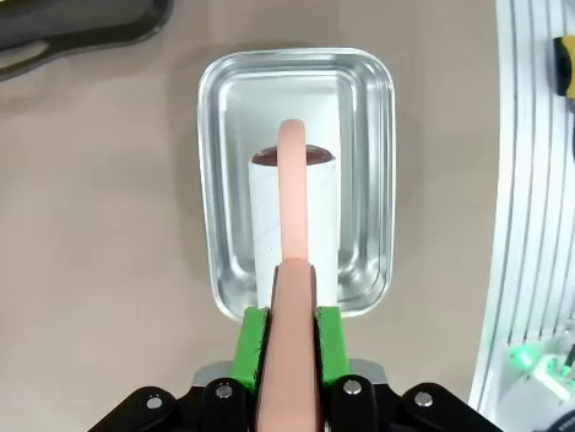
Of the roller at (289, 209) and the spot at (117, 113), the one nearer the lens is the roller at (289, 209).
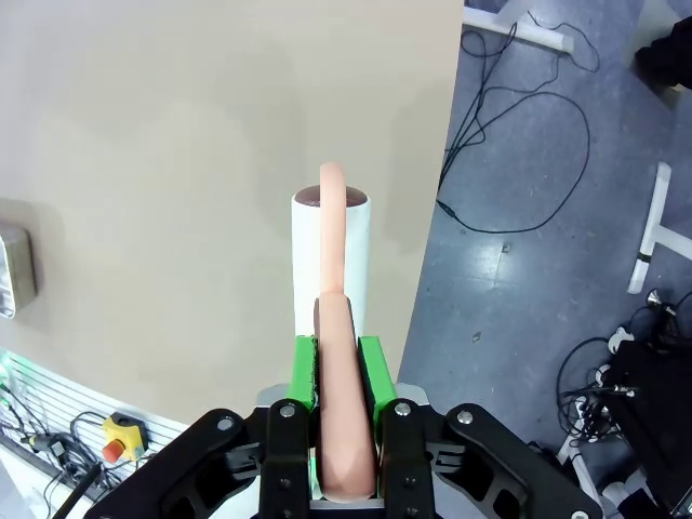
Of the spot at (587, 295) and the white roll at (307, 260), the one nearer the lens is the white roll at (307, 260).
